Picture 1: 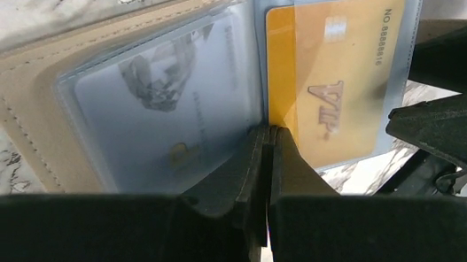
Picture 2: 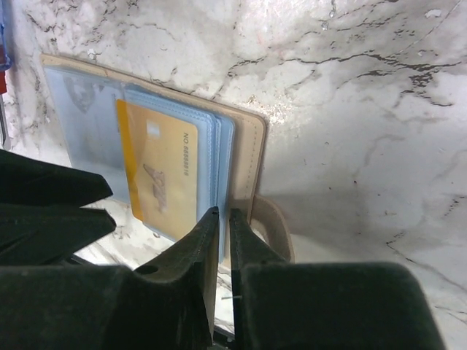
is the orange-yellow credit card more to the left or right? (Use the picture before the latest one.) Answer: Right
